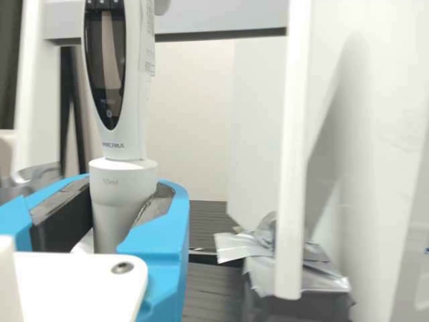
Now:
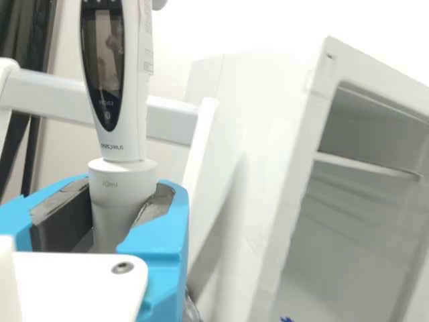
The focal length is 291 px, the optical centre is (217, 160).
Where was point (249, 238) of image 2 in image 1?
[388, 134]
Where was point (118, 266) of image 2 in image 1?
on the gripper
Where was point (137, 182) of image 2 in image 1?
moved
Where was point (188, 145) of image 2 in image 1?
[283, 27]
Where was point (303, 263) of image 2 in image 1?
hidden
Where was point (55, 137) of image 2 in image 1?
hidden
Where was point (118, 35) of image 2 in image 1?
moved
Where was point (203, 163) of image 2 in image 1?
[309, 43]
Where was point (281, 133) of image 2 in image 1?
out of view
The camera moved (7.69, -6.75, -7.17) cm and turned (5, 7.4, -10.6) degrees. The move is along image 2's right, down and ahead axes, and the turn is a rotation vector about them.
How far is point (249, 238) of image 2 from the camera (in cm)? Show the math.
Match in image 1: (388, 134)
Lens distortion: small
Without the rotation = (388, 134) rotated by (-5, -7.4, 10.6) degrees = (340, 187)
Parallax in x = 340 − 249 = 91 px
Pixels from centre = 340 − 217 = 123 px
Depth = (focal length × move right − pixels from centre × move ahead) / parallax = (291 × 7.69 − 123 × (-7.17)) / 91 = (2237.79 − (-881.91)) / 91 = 3119.7 / 91 = 34.3 cm
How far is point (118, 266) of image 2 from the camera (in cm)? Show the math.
Match in image 1: it moves with the camera, so can't triangulate
Estimated depth ≈ 6.8 cm
